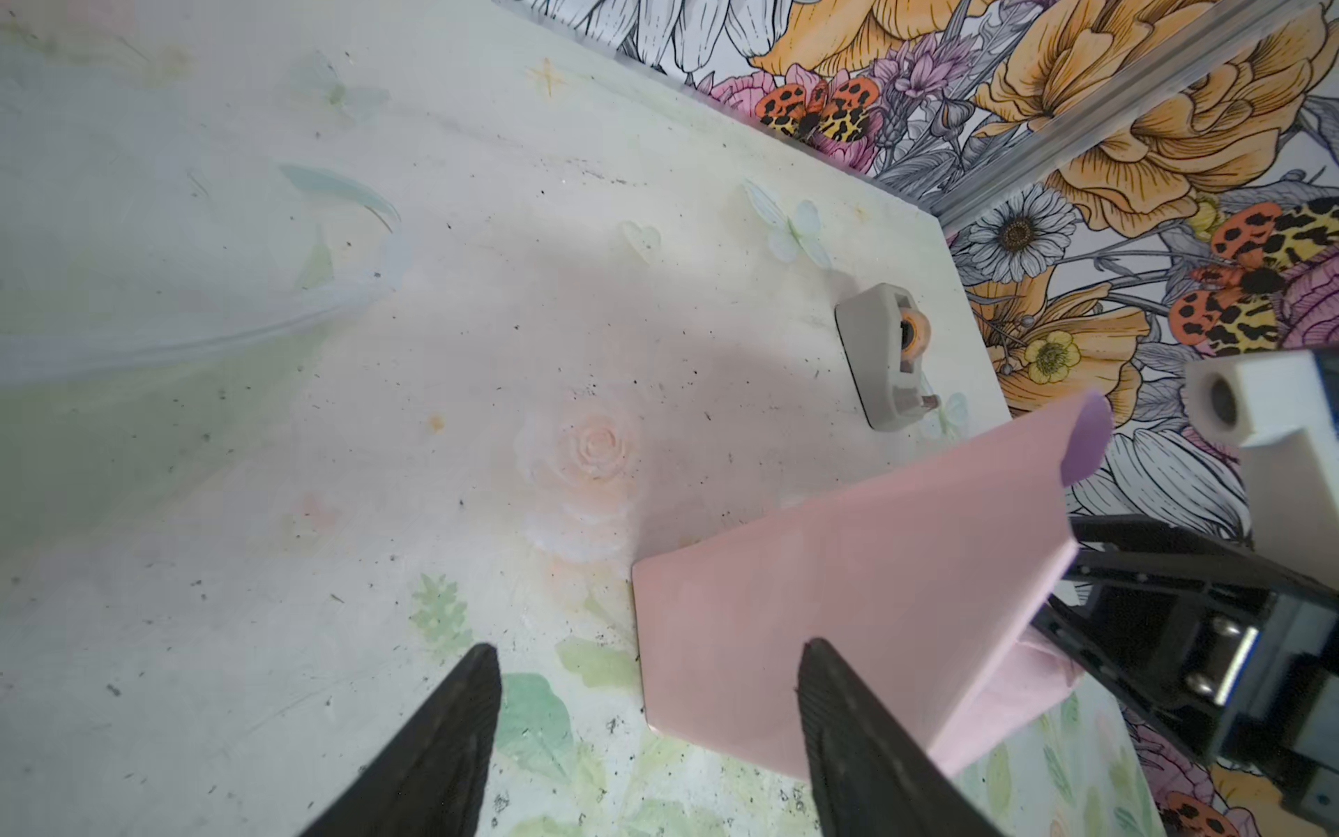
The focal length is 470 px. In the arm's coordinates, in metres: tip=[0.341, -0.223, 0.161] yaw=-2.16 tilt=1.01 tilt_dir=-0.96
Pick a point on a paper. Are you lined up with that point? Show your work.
Paper: at (834, 616)
Spot straight below the gripper: (479, 658)
Error right in the image ≈ 0.075 m
Error up in the image ≈ 0.012 m
Image right, in the arm's axes = (cos(yaw), sin(yaw)) = (cos(-2.16), sin(-2.16)) = (-0.556, -0.831)
Image up, in the arm's axes = (-sin(yaw), cos(yaw)) = (0.831, -0.556)
Move = error right × image right + error up × image up = 0.075 × (-0.556, -0.831) + 0.012 × (0.831, -0.556) = (-0.032, -0.069) m
Target = tip + move = (0.341, -0.223) + (-0.032, -0.069) = (0.309, -0.292) m
Distance to move = √((-0.032)² + (-0.069)²) = 0.076 m
Lined up (within 0.02 m)? 0.076 ≥ 0.02, so no
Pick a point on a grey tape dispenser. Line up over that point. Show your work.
Grey tape dispenser: at (884, 354)
Spot straight below the gripper: (479, 658)
Error right in the image ≈ 0.302 m
Error up in the image ≈ 0.216 m
Image right, in the arm's axes = (cos(yaw), sin(yaw)) = (cos(-2.16), sin(-2.16)) = (-0.556, -0.831)
Image up, in the arm's axes = (-sin(yaw), cos(yaw)) = (0.831, -0.556)
Move = error right × image right + error up × image up = 0.302 × (-0.556, -0.831) + 0.216 × (0.831, -0.556) = (0.012, -0.371) m
Target = tip + move = (0.341, -0.223) + (0.012, -0.371) = (0.353, -0.594) m
Distance to move = √(0.012² + (-0.371)²) = 0.371 m
Lined up to begin with (within 0.02 m)? 0.371 ≥ 0.02, so no
